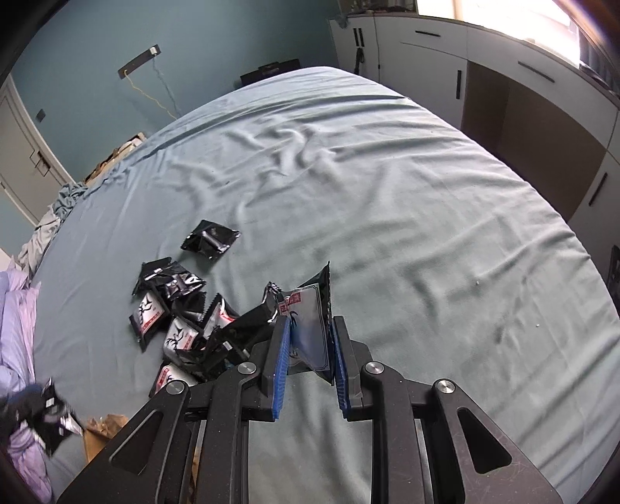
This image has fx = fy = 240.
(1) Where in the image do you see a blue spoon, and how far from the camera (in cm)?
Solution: Not in frame.
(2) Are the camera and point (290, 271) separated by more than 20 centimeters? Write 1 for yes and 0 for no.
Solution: 1
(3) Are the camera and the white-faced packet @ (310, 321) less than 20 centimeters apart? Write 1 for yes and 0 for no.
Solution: 1
